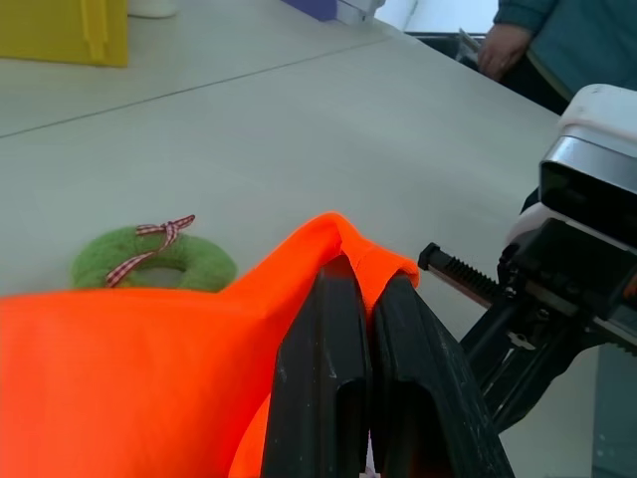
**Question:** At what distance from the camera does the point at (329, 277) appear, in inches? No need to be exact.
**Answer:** 3

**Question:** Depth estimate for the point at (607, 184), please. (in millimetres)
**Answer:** 110

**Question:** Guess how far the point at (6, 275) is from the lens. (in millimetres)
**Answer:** 185

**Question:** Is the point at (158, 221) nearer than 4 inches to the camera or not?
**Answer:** no

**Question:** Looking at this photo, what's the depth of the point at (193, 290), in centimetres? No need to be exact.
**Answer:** 19

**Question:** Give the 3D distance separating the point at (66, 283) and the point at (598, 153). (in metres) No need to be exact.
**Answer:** 0.22

